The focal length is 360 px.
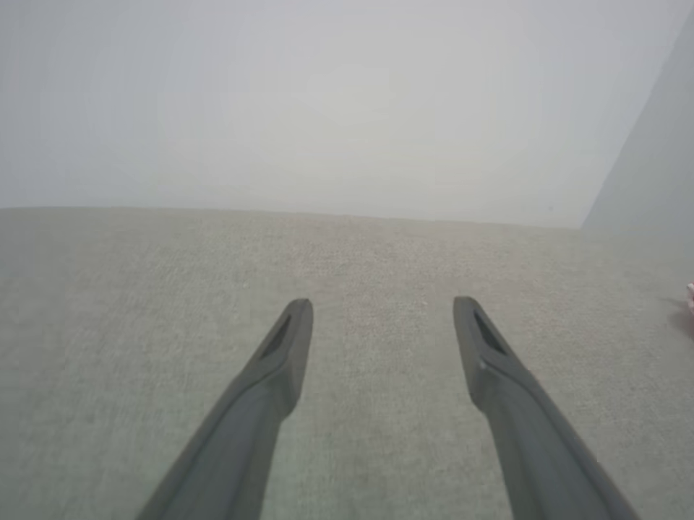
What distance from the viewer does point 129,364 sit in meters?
0.206

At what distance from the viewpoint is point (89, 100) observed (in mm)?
475

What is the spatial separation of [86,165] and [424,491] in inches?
23.10

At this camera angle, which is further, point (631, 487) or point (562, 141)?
point (562, 141)

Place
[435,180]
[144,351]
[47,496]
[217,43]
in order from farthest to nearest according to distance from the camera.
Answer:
[435,180] → [217,43] → [144,351] → [47,496]

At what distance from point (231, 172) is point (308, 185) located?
115mm

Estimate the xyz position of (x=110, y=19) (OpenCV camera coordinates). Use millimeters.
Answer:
(-280, -286, 425)

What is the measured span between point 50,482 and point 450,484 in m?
0.172

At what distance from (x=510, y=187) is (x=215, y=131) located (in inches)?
20.01

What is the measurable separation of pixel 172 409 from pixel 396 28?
503 mm

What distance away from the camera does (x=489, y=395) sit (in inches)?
2.87

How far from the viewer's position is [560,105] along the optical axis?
55.3 centimetres

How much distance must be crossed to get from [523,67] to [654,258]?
0.341m

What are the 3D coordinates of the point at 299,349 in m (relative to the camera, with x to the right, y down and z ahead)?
(-0.012, 0.022, 0.091)

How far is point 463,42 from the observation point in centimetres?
48.2

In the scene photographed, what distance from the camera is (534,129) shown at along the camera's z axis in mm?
571

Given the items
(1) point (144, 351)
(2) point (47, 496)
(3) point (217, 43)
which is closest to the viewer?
(2) point (47, 496)

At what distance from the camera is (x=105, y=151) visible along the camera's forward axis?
0.512 metres

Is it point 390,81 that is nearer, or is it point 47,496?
point 47,496

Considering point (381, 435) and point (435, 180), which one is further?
point (435, 180)

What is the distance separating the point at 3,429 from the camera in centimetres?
17.4

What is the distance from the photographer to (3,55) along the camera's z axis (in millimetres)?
434

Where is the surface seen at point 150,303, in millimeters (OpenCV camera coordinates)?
(-128, 28, 247)
